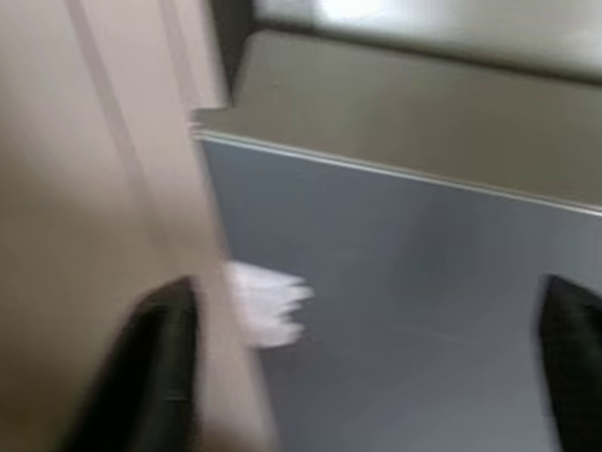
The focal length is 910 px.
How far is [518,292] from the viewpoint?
407 millimetres

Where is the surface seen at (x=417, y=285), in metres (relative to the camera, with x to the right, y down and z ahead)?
(0.054, 0.028, 0.424)

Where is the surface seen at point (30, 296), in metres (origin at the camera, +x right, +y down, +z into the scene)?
(-0.231, 0.060, 0.775)

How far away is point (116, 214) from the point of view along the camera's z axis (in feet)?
2.041

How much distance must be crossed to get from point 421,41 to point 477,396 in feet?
0.695

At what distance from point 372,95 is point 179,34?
128 mm

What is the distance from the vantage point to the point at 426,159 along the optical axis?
14.35 inches

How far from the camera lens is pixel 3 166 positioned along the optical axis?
0.605m

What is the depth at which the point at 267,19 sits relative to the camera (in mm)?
405

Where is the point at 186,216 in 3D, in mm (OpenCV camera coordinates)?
(-75, -6, 601)

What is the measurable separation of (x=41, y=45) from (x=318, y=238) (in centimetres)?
19.5

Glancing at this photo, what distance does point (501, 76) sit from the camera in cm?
38.8

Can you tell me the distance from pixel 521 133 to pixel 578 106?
0.029 m

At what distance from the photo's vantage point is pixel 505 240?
14.95 inches

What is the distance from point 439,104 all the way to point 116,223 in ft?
1.026

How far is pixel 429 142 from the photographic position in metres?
0.369

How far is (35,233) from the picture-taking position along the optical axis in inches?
26.39
